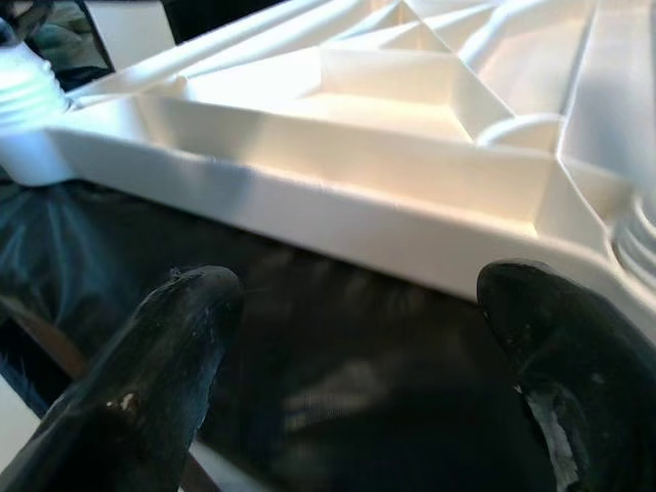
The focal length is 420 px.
Input: Point (50, 280) — depth in cm? Leave out the unit.
Output: 18.1
Input: Tell me: point (367, 201) or point (492, 319), which is nearer the camera?
Output: point (492, 319)
Input: How far off is point (289, 319) from whoever took this picture in cm? Leave out the unit.
Output: 14.0
Input: Which object, point (235, 286) or point (134, 382), has more distance to the camera?
Output: point (235, 286)
